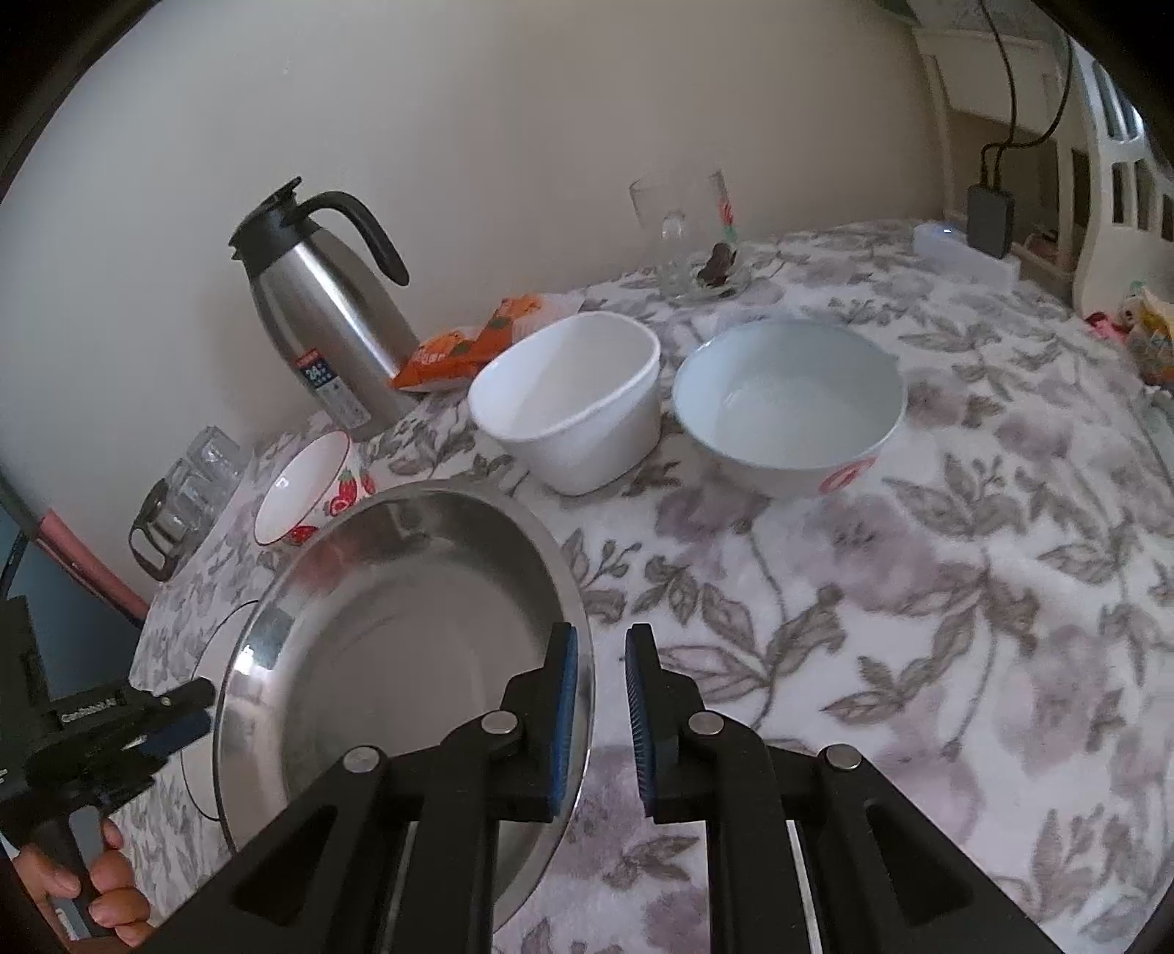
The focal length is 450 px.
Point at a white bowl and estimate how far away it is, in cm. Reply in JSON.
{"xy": [601, 359], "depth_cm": 28.1}
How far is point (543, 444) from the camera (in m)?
0.216
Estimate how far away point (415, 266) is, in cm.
44.5
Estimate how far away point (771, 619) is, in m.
0.180
